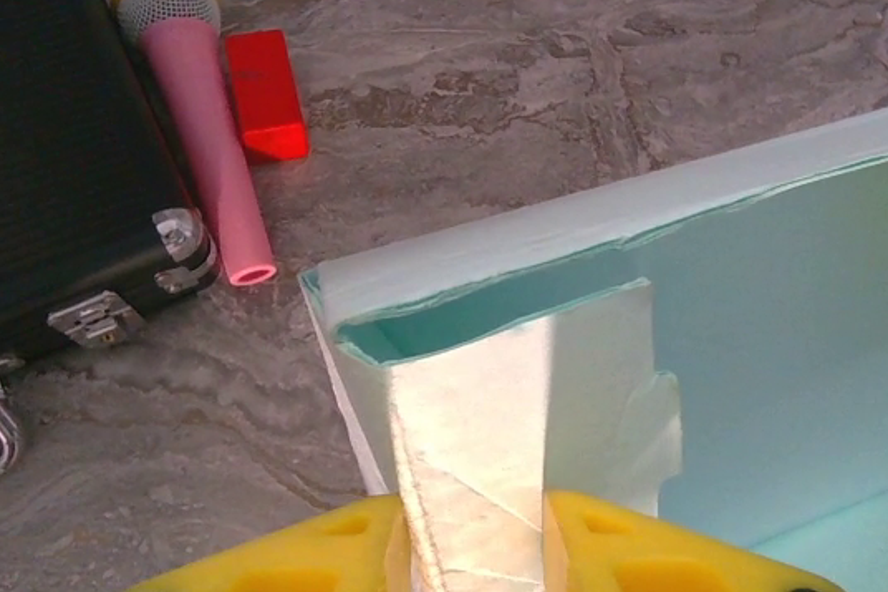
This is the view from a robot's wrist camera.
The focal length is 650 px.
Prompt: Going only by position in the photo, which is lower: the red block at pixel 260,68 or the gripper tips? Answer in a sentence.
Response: In the photo, the gripper tips appear lower than the red block at pixel 260,68.

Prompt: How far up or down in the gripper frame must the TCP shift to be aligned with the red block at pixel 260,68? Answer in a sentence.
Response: In the end effector's frame, the vertical correction needed to align with the red block at pixel 260,68 is 3.0 cm up.

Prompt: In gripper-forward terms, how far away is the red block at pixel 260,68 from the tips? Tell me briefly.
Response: Looks like 26.7 cm.

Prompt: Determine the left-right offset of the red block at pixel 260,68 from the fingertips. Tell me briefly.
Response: Roughly 10.6 cm left for the red block at pixel 260,68.

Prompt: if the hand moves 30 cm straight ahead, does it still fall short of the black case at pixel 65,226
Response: no

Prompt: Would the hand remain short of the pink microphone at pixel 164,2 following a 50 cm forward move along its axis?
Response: no

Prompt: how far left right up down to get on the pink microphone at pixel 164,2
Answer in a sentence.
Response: Translate 15.0 cm left and 6.0 cm up.

